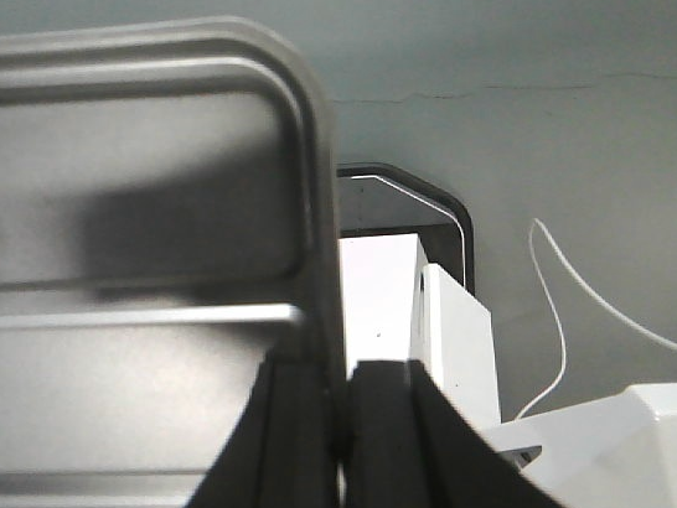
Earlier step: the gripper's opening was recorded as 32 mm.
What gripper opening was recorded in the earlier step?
The recorded gripper opening was 32 mm.
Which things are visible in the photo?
Grey panelled object, dark gripper-like parts, white box-like parts, white cord, black-edged item, grey surface.
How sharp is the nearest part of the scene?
Somewhat blurred.
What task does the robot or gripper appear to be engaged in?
The task is unclear, but the gripper appears to be positioned close to a grey, metallic-looking panelled object.
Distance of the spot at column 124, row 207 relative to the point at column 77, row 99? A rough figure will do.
roughly 24 mm
